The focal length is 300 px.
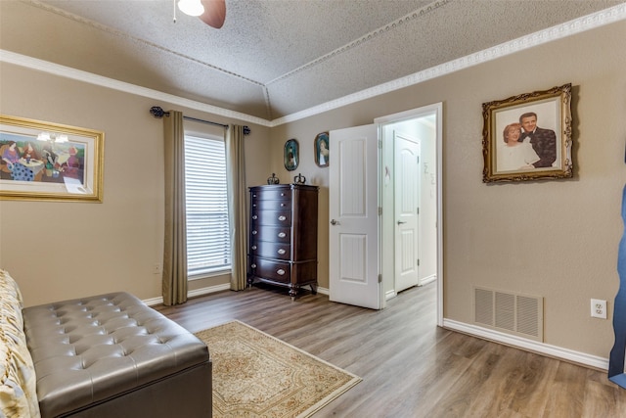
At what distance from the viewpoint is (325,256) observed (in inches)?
162

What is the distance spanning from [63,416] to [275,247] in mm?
3029

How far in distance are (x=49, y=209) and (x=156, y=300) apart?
4.83 feet

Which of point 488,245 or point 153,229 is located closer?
point 488,245

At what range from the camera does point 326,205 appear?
13.6 ft

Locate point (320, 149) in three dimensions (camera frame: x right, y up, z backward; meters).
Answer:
(0.10, 0.83, -4.19)

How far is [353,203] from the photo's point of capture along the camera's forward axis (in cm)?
364

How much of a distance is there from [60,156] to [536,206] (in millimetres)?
4428

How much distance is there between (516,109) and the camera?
2547 mm

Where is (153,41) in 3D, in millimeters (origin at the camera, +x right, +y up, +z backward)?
(-1615, 1689, -3025)

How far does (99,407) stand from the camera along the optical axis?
116 cm

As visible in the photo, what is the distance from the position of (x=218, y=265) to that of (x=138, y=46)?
2.79 metres

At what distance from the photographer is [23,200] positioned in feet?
9.18

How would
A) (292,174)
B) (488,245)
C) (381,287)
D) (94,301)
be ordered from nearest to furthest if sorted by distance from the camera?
(94,301) < (488,245) < (381,287) < (292,174)

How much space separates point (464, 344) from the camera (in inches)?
102

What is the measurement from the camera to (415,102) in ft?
10.6

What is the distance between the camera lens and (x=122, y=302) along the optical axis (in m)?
2.10

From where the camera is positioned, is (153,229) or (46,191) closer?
(46,191)

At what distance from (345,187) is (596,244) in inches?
91.2

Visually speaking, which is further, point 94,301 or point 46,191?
point 46,191

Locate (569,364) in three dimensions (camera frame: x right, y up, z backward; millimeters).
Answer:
(1923, -1165, -2244)

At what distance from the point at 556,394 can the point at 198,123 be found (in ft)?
14.5

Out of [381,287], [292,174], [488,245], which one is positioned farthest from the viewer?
[292,174]
